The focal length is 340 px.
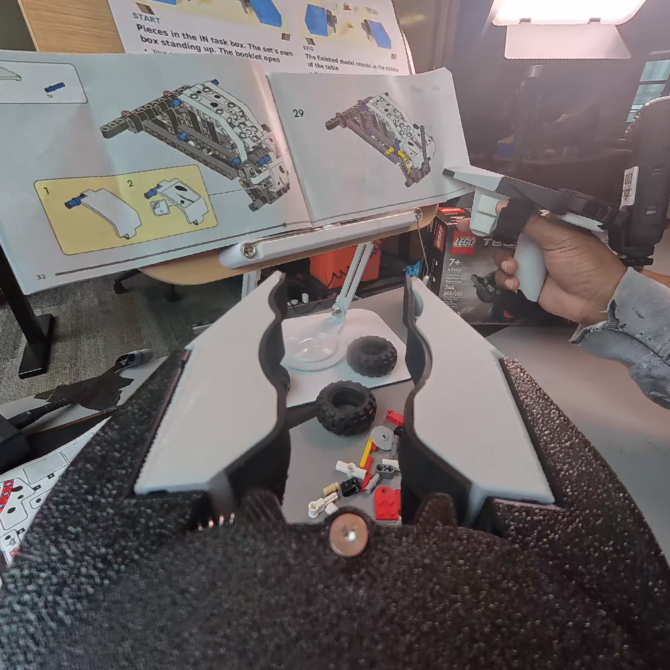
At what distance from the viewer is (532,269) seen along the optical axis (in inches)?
12.90

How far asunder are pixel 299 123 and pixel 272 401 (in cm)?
27.5

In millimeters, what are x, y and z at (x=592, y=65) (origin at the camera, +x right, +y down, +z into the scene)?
(395, -414, 489)

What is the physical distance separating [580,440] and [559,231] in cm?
29.0

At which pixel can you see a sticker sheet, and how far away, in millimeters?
(12, 502), 259 millimeters

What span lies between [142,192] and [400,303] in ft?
1.273

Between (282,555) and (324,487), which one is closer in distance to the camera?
(282,555)

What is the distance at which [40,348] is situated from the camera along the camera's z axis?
1.574 meters

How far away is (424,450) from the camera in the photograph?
70mm

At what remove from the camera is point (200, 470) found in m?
0.067

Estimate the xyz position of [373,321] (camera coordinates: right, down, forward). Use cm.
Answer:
(5.4, -2.0, 47.7)

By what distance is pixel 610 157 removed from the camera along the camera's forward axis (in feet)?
4.450

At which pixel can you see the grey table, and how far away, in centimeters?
(654, 463), 28.7 centimeters

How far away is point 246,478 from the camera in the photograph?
69 millimetres

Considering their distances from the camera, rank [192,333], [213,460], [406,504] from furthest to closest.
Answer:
[192,333] → [406,504] → [213,460]

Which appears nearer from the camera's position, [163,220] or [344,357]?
[163,220]

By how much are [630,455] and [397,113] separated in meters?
0.388

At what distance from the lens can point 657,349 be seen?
0.853ft

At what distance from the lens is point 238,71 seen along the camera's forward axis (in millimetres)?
236
